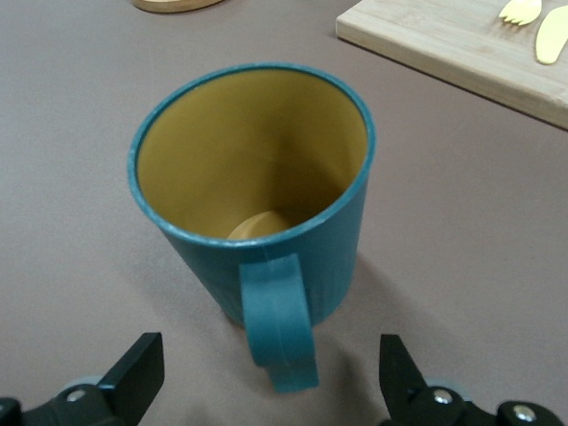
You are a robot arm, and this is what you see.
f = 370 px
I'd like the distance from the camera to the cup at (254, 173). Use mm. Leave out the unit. 188
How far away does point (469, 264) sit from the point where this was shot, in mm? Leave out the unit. 191
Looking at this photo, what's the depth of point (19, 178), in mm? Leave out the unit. 266
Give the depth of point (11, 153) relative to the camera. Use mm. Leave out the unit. 283
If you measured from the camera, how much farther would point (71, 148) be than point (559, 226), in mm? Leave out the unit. 81
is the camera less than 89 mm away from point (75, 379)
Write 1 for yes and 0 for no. 0
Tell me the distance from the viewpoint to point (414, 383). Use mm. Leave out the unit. 114
